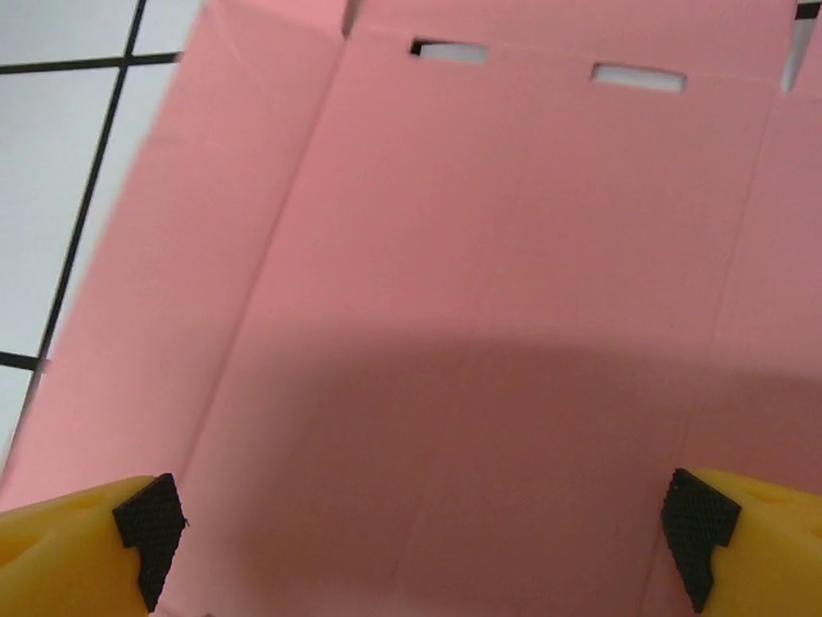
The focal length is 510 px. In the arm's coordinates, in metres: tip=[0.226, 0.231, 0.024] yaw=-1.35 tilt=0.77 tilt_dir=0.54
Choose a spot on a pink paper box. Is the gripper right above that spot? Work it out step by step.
Pink paper box: pixel (424, 314)
Going straight down, the gripper lands at: (443, 493)
Offset right in the picture ≈ -0.003 m
Offset up in the picture ≈ 0.040 m
Picture right, in the arm's axes = (cos(yaw), sin(yaw)) = (cos(-1.35), sin(-1.35)) = (0.219, -0.976)
Picture up, in the arm's axes = (-sin(yaw), cos(yaw)) = (0.976, 0.219)
Move = offset right · picture right + offset up · picture up = -0.003 · (0.219, -0.976) + 0.040 · (0.976, 0.219) = (0.038, 0.012) m
Target = tip + move = (0.226, 0.231) + (0.038, 0.012) = (0.264, 0.243) m
Length of the move = √(0.038² + 0.012²) = 0.040 m
Lined up (within 0.02 m)? 0.040 ≥ 0.02, so no
